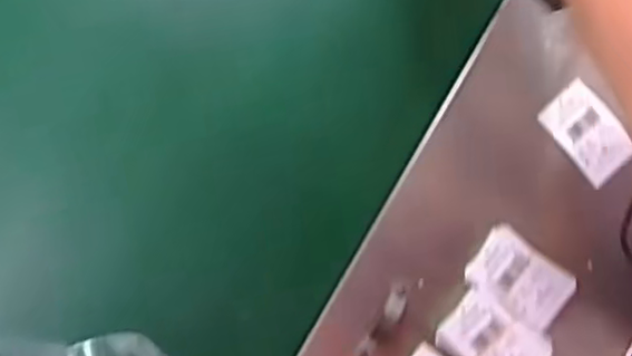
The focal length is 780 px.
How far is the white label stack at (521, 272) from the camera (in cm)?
64.8
